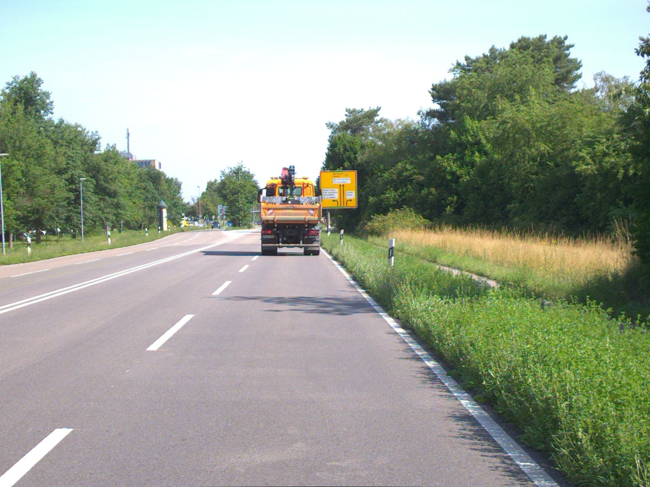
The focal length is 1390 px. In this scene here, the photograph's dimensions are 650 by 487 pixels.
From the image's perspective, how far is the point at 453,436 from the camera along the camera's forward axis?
9803 millimetres

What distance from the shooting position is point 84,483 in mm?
8022

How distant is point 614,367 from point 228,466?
2.52 meters

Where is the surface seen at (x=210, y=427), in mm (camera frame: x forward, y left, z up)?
(10207, 841, -1345)

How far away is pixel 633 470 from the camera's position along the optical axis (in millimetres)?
7150

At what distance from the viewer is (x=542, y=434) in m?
9.33

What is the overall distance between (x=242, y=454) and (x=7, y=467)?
1500 millimetres

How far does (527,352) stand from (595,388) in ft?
7.98

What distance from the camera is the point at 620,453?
7.39 m

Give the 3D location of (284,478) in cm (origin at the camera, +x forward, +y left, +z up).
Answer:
(817, 24, -137)

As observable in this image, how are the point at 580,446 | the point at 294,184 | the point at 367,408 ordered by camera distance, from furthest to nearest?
the point at 294,184, the point at 367,408, the point at 580,446

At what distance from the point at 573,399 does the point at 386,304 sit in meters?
16.1

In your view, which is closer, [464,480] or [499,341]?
[464,480]

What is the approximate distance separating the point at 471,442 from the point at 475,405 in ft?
6.27

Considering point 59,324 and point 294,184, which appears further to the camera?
point 294,184

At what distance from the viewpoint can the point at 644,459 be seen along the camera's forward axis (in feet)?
22.2

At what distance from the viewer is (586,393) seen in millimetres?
8594

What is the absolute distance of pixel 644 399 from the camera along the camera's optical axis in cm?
801

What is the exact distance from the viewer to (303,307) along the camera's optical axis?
944 inches

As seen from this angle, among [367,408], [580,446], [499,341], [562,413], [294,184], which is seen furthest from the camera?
[294,184]

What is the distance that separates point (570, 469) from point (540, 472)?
16.3 inches

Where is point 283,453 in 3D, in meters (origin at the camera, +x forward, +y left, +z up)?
(9.06, 0.27, -1.36)

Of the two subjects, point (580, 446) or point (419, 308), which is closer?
point (580, 446)
